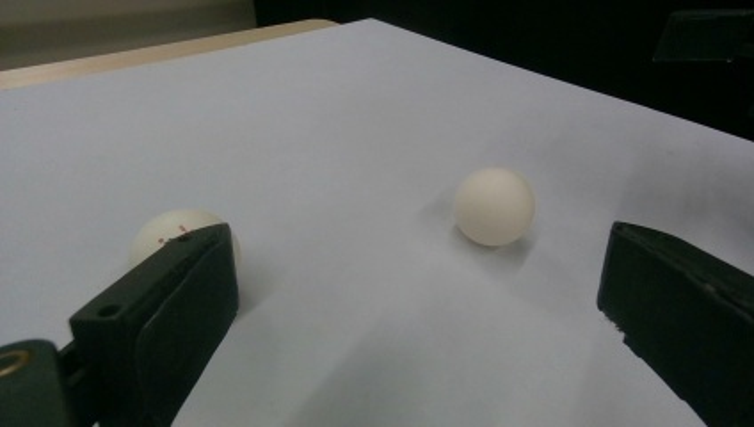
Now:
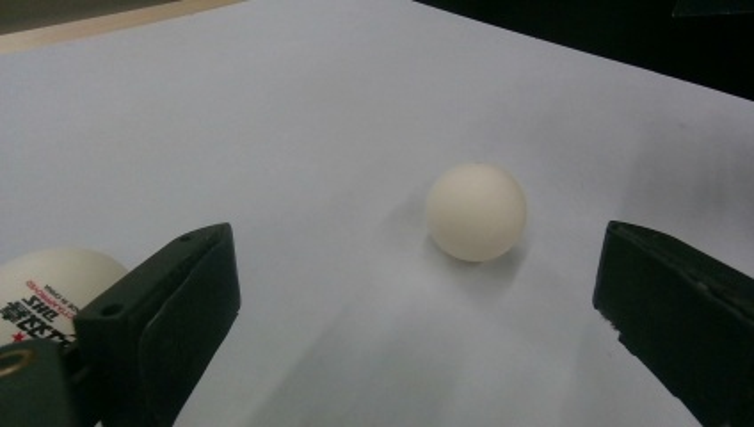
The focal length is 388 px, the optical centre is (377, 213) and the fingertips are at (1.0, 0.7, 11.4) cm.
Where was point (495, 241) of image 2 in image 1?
[511, 229]
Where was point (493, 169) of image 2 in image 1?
[509, 172]
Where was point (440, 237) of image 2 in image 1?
[465, 226]
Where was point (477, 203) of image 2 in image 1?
[497, 196]
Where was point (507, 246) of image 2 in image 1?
[520, 233]
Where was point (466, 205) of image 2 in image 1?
[488, 197]
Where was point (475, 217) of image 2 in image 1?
[495, 207]
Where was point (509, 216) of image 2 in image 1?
[522, 207]
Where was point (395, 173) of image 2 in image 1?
[424, 179]
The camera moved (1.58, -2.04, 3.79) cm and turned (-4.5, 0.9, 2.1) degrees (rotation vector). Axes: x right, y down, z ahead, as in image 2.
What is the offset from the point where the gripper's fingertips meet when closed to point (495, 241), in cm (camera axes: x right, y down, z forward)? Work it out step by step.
Same point in image 1: (511, 229)
Lens distortion: small
With the camera's turn undone = (511, 229) rotated by (4.5, -0.9, -2.1) degrees = (504, 194)
Parallax in y = 194 - 241 = -47 px
Pixels from centre = 194 - 213 = -19 px
Depth = (focal length * move down - pixels from centre * move ahead) / parallax = (388 * (-2.04) - (-19) * 3.79) / (-47) = (-791.52 - (-72.01)) / (-47) = -719.51 / (-47) = 15.3 cm
Right of the camera = (x - centre x) * depth / focal length = (495 - 377) * 15.3 / 388 = 4.7 cm
Down from the camera = (y - centre y) * depth / focal length = (241 - 213) * 15.3 / 388 = 1.1 cm
From the fingertips = (right, down, depth) - fingertips = (4.7, 1.1, 15.3) - (1.0, 0.7, 11.4) = (3.7, 0.4, 3.9) cm
Between the fingers? no
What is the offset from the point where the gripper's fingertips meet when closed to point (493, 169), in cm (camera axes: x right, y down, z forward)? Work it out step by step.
Same point in image 1: (509, 172)
Lens distortion: small
With the camera's turn undone = (509, 172) rotated by (4.5, -0.9, -2.1) degrees = (502, 136)
Parallax in y = 136 - 169 = -33 px
Pixels from centre = 136 - 213 = -77 px
Depth = (focal length * move down - pixels from centre * move ahead) / parallax = (388 * (-2.04) - (-77) * 3.79) / (-33) = (-791.52 - (-291.83)) / (-33) = -499.69 / (-33) = 15.1 cm
Right of the camera = (x - centre x) * depth / focal length = (493 - 377) * 15.1 / 388 = 4.5 cm
Down from the camera = (y - centre y) * depth / focal length = (169 - 213) * 15.1 / 388 = -1.7 cm
From the fingertips = (right, down, depth) - fingertips = (4.5, -1.7, 15.1) - (1.0, 0.7, 11.4) = (3.5, -2.4, 3.7) cm
Between the fingers? no
